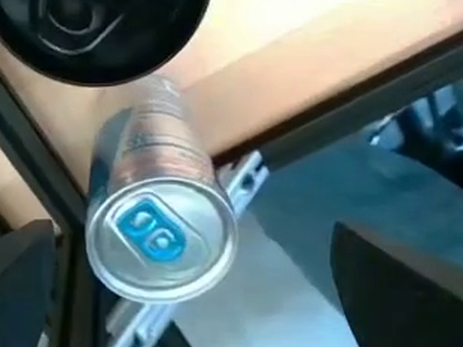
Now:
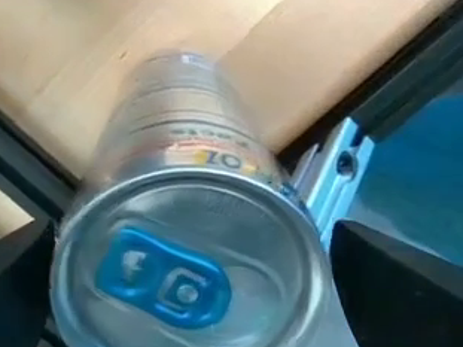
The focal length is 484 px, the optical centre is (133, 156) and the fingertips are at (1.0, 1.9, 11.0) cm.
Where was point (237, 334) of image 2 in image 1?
[180, 269]
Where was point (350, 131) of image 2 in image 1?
[256, 160]
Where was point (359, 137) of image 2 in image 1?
[260, 165]
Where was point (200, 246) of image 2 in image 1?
[176, 216]
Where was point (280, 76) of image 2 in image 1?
[219, 110]
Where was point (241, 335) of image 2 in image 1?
[182, 270]
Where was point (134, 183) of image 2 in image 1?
[149, 181]
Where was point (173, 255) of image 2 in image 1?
[161, 219]
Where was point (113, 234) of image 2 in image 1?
[136, 202]
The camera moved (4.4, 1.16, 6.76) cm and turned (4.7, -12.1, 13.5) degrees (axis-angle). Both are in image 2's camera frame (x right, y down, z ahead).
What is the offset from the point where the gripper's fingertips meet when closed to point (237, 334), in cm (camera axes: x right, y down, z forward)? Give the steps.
Match in image 1: (180, 269)
Lens distortion: small
With the camera's turn undone = (180, 269) rotated by (-4.7, 12.1, -13.5) degrees = (321, 291)
Shift in x = 321 - 237 = 84 px
Pixels from centre = 321 - 133 = 188 px
Depth = (focal length * move right - pixels from centre * move ahead) / shift = (484 * 4.4 - 188 * 6.76) / 84 = (2129.6 - 1270.88) / 84 = 858.72 / 84 = 10.2 cm
Right of the camera = (x - centre x) * depth / focal length = (237 - 133) * 10.2 / 484 = 2.2 cm
Down from the camera = (y - centre y) * depth / focal length = (334 - 156) * 10.2 / 484 = 3.8 cm
From the fingertips = (right, down, depth) - fingertips = (2.2, 3.8, 10.2) - (1.0, 1.9, 11.0) = (1.2, 1.9, -0.8) cm
Between the fingers? maybe
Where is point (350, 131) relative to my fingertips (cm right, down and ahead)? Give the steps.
Match in image 1: (256, 160)
Lens distortion: small
With the camera's turn undone = (256, 160) rotated by (-4.7, 12.1, -13.5) degrees = (374, 158)
Shift in y = 158 - 131 = 27 px
Pixels from centre = 158 - 156 = 2 px
Depth = (focal length * move down - pixels from centre * move ahead) / shift = (484 * 1.16 - 2 * 6.76) / 27 = (561.44 - 13.52) / 27 = 547.92 / 27 = 20.3 cm
Right of the camera = (x - centre x) * depth / focal length = (350 - 133) * 20.3 / 484 = 9.1 cm
Down from the camera = (y - centre y) * depth / focal length = (131 - 156) * 20.3 / 484 = -1.0 cm
From the fingertips = (right, down, depth) - fingertips = (9.1, -1.0, 20.3) - (1.0, 1.9, 11.0) = (8.1, -2.9, 9.3) cm
Between the fingers? no
